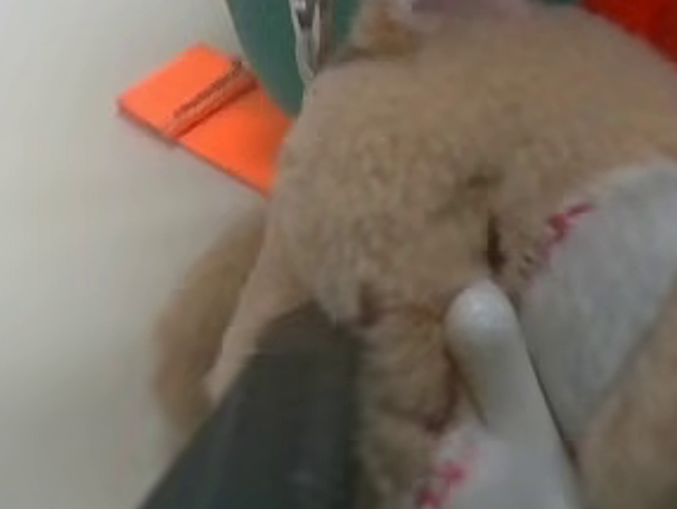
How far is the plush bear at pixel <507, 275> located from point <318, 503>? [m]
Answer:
0.029 metres
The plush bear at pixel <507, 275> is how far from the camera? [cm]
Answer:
8.4 centimetres
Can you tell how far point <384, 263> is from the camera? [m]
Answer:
0.086 metres
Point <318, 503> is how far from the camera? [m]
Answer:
0.067 metres
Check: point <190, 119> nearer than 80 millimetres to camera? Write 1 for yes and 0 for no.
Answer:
0
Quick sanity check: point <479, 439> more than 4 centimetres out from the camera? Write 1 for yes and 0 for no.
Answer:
1
